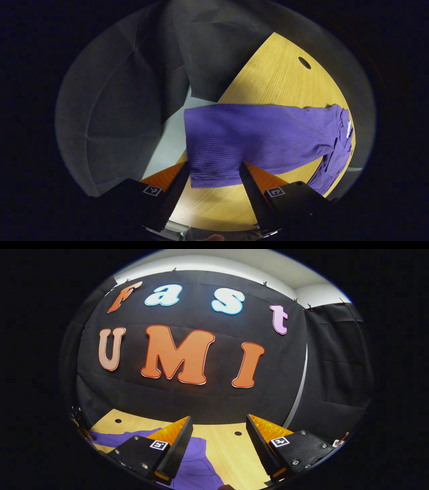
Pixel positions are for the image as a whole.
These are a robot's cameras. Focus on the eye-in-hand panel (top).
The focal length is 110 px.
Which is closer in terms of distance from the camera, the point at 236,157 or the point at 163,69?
the point at 236,157

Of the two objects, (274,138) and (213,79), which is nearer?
(274,138)

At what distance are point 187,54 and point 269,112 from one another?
52.3 centimetres

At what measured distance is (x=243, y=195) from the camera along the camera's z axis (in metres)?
0.135

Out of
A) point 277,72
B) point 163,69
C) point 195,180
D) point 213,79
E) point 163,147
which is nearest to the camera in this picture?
point 195,180

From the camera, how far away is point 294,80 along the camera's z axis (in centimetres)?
16.9

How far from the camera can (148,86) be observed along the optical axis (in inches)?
14.97

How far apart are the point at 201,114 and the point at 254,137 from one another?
87 millimetres

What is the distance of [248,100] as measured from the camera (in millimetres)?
157

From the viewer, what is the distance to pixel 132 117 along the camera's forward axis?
33.7 cm

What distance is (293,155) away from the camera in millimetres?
141

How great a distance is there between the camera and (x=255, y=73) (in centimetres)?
16.4

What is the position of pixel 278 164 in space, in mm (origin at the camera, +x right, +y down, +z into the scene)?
(104, 76, 137)

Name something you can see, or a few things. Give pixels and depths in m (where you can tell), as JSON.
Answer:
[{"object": "purple ribbed garment", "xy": [268, 137], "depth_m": 0.148}, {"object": "wooden table", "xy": [278, 83], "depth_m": 0.164}, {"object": "white label", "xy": [348, 128]}]

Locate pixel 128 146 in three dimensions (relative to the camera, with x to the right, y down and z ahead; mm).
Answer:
(-388, 118, 367)

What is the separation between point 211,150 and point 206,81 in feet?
1.826

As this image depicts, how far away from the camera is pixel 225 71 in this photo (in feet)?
1.580

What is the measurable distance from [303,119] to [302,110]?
0.023 m
